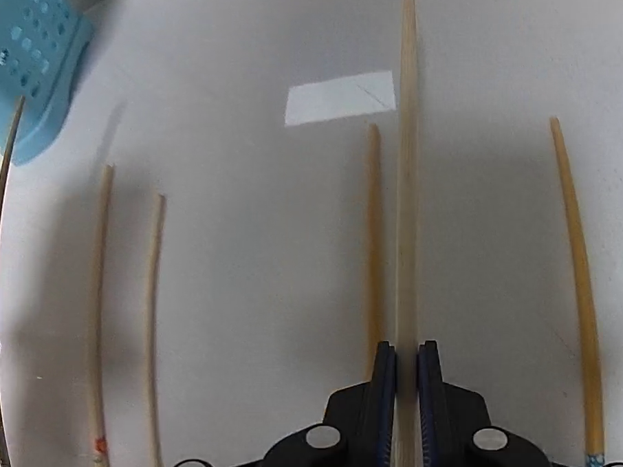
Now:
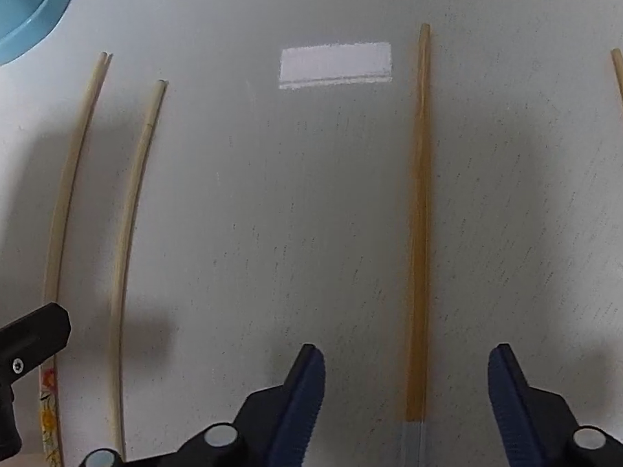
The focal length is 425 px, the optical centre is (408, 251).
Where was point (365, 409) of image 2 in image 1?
hidden
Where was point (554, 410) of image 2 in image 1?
on the gripper
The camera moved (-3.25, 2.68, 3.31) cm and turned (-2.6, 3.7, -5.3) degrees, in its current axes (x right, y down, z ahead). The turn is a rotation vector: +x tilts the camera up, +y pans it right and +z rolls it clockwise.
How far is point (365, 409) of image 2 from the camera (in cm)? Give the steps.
In image 1: hidden, so can't triangulate
Estimated depth ≈ 13.2 cm
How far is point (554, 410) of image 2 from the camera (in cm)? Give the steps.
In image 1: it moves with the camera, so can't triangulate
Estimated depth ≈ 8.6 cm
